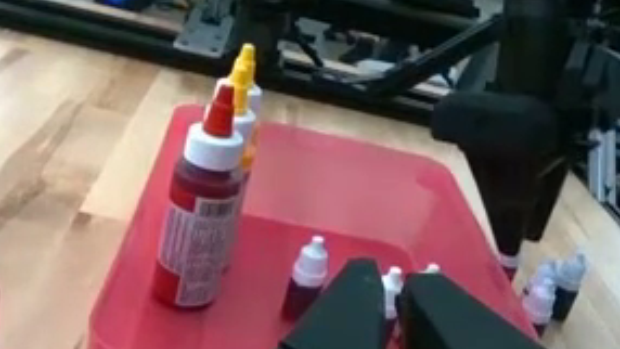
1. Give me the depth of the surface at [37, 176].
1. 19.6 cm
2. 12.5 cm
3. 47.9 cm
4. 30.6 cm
3.
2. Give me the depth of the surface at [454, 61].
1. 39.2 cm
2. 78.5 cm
2.
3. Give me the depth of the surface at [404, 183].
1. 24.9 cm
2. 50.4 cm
2.
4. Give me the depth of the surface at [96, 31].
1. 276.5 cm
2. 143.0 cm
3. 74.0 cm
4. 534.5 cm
3.
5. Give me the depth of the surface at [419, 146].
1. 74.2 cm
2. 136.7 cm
1.
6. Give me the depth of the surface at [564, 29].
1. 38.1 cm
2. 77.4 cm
1.
